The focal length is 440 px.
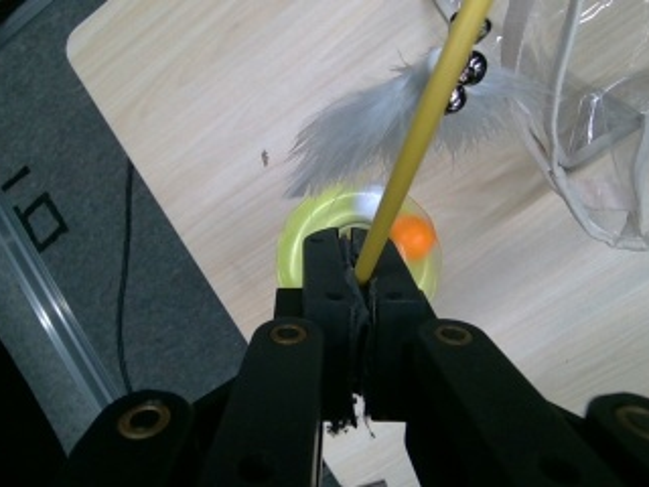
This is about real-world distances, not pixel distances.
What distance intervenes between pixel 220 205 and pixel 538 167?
0.286 meters

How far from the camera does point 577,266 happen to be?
380 mm

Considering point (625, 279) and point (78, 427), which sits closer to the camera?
point (625, 279)

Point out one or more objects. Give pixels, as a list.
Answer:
- feather (353, 130)

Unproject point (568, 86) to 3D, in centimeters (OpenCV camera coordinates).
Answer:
(20.1, -13.0, 37.0)

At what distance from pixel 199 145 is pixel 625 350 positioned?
418 mm

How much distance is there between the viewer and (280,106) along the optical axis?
406 mm

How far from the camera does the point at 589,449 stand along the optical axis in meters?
0.050

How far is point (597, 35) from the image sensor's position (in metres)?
0.370

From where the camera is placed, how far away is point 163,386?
3.729ft

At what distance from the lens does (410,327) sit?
8.5 cm

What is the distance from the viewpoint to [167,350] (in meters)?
1.129

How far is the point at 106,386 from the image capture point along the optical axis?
1143mm

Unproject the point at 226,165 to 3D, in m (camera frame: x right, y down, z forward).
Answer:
(-0.094, -0.074, 0.416)

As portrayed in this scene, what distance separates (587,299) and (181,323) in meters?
0.960

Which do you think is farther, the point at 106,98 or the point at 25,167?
the point at 25,167

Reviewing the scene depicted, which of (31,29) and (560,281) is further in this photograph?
(31,29)
